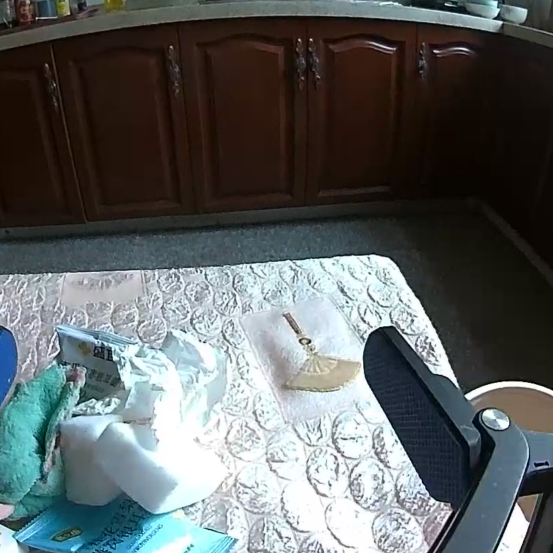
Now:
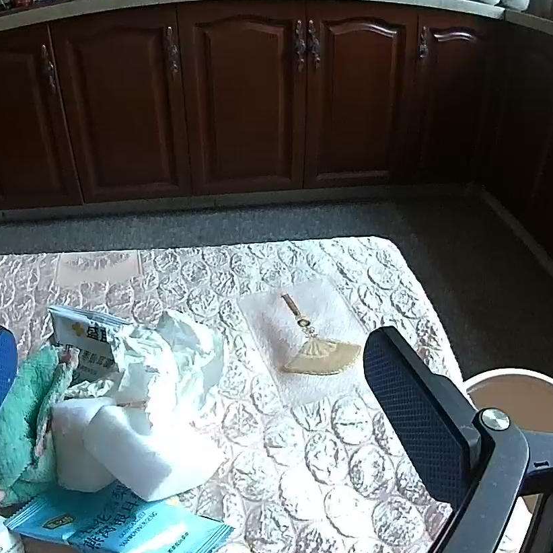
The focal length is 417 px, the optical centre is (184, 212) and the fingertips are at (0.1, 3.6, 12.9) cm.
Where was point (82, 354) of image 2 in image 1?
[89, 372]
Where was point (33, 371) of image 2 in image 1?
[42, 389]
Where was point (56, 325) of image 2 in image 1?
[62, 344]
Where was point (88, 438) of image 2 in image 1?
[96, 454]
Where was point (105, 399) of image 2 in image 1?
[112, 416]
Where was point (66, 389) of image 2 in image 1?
[74, 406]
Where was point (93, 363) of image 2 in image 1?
[99, 381]
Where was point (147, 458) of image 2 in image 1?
[153, 472]
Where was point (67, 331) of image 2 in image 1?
[74, 350]
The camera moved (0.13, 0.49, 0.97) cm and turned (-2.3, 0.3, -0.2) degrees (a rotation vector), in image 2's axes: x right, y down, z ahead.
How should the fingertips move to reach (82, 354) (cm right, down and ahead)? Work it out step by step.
Same point in image 1: (89, 372)
Lens distortion: too large to triangulate
Depth ≈ 30.3 cm
Right of the camera ≈ -7.9 cm
Down from the camera ≈ 10.9 cm
Offset = (right, down, depth) − fingertips = (-7.9, 10.9, 30.3) − (0.1, 3.6, 12.9) = (-8.0, 7.3, 17.4) cm
Between the fingers? no
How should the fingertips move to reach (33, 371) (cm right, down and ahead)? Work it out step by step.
Same point in image 1: (42, 389)
Lens distortion: too large to triangulate
Depth ≈ 27.0 cm
Right of the camera ≈ -10.8 cm
Down from the camera ≈ 11.4 cm
Offset = (right, down, depth) − fingertips = (-10.8, 11.4, 27.0) − (0.1, 3.6, 12.9) = (-10.9, 7.8, 14.1) cm
Between the fingers? no
